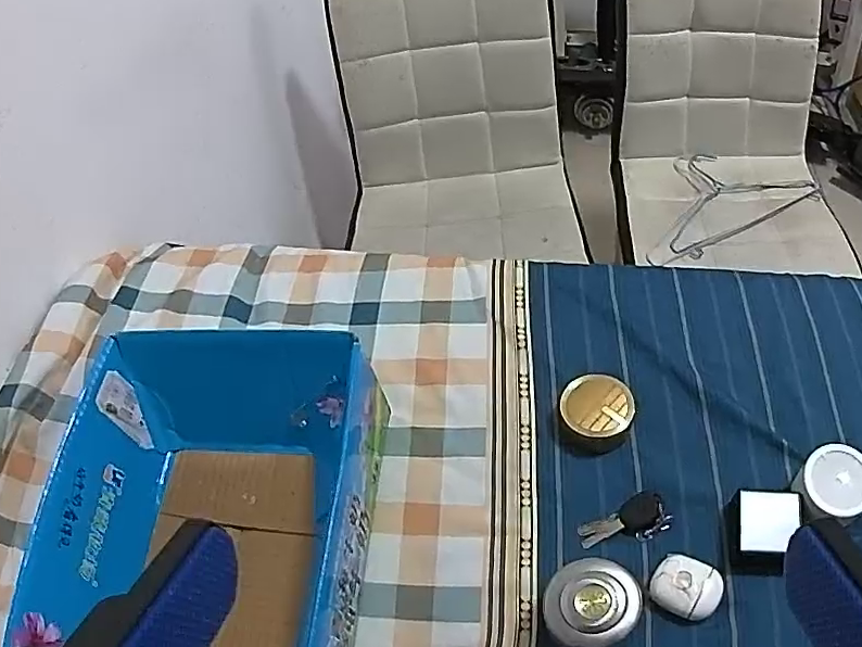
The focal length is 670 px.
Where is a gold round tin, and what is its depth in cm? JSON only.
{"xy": [595, 414], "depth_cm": 55.4}
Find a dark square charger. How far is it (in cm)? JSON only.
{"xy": [767, 519], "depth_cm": 48.3}
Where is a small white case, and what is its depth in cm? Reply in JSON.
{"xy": [685, 587], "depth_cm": 46.1}
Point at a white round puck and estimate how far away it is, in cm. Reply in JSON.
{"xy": [839, 481], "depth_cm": 48.7}
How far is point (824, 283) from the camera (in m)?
0.652
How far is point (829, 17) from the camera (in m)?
1.893
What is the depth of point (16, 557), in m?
0.475
